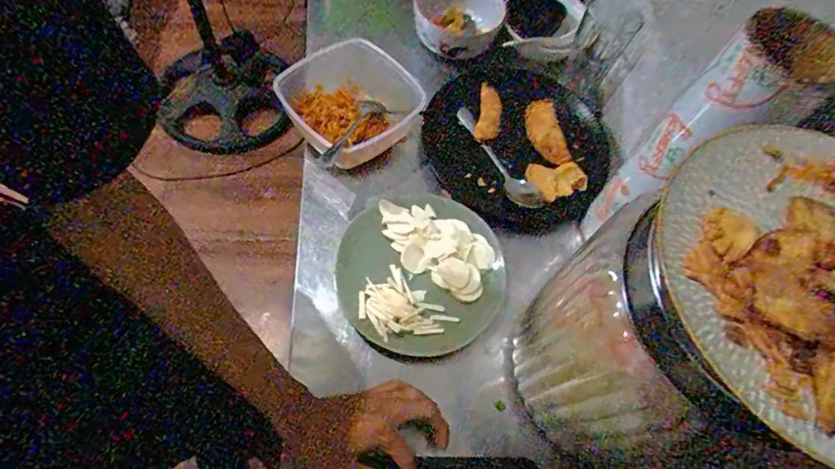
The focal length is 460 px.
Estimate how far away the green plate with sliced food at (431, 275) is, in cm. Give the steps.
Edges: (335, 274), (506, 274)
Real size ≈ 20.9 cm
Size in the image = 506 - 335 = 171 px
Depth = focal length × real size / size in the image = 460 × 20.9 / 171 = 56.2 cm
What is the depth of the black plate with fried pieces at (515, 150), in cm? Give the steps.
Edges: (421, 146), (615, 146)
Real size ≈ 28.8 cm
Size in the image = 615 - 421 = 194 px
Depth = focal length × real size / size in the image = 460 × 28.8 / 194 = 68.3 cm
